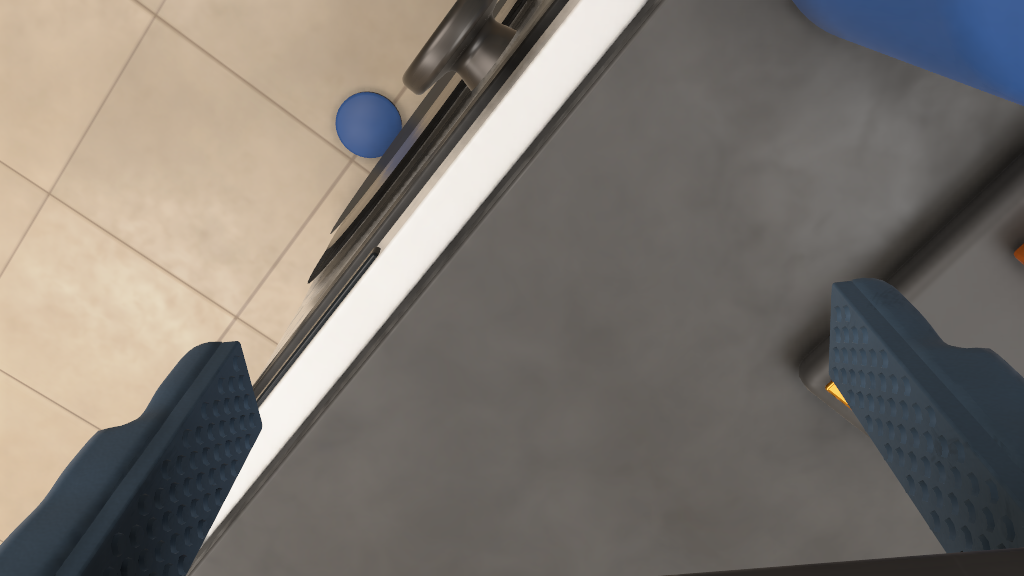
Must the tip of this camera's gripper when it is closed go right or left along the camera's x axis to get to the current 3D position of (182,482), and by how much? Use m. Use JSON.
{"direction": "left", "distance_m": 0.056}

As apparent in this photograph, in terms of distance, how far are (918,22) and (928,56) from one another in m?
0.015

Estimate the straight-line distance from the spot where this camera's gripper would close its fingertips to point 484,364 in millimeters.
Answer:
243

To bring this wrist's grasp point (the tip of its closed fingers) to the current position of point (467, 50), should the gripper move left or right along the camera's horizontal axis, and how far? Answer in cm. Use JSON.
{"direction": "left", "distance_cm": 2.3}

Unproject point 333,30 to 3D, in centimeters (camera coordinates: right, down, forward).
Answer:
(-24.9, -35.9, 118.3)

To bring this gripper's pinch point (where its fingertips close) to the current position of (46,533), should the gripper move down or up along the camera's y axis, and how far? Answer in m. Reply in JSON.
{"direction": "down", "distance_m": 0.019}

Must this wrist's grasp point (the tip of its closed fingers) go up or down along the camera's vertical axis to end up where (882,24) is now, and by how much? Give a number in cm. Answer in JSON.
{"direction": "up", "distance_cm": 9.0}

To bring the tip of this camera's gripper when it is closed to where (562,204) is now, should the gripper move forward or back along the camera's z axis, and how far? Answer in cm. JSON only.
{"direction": "forward", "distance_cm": 20.9}

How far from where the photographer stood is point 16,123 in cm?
124.2

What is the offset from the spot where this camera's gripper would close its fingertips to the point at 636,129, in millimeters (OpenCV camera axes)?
(48, -80, 195)

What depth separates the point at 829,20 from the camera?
30.1cm

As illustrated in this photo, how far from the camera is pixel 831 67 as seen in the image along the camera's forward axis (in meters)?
0.347

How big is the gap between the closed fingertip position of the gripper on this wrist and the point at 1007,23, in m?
0.129

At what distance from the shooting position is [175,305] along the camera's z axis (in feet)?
4.446

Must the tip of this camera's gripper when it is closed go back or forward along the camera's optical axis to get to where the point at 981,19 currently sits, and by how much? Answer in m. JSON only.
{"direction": "forward", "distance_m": 0.028}

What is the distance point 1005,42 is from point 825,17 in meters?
0.119

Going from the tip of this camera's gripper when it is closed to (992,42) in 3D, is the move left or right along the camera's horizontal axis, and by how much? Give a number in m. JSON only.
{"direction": "right", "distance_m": 0.105}

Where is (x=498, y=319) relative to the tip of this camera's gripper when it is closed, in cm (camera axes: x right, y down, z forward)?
(-1.1, 0.1, 23.2)

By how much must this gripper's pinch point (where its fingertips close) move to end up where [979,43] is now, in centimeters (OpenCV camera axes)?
(10.4, -7.0, 3.3)
